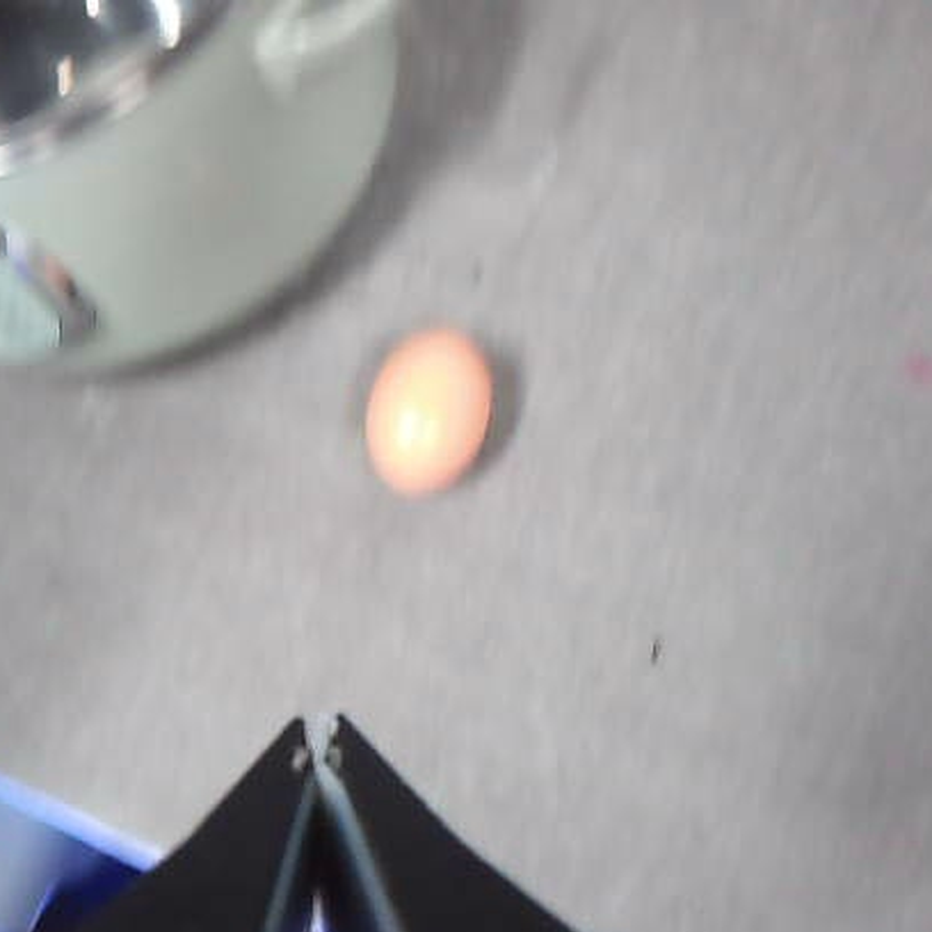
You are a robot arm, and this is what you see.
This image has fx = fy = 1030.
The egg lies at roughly 35 cm from the camera.
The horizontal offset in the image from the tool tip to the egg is 4 cm right.
